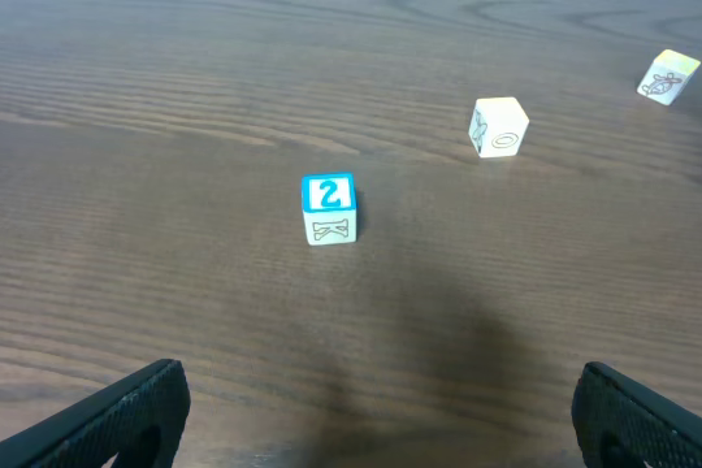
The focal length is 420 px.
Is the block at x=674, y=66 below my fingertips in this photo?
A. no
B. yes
A.
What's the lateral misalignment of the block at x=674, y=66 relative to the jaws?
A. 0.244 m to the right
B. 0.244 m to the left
A.
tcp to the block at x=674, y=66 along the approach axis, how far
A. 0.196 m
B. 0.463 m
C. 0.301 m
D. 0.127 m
C.
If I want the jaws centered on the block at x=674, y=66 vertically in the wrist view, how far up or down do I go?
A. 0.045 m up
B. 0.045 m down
A.
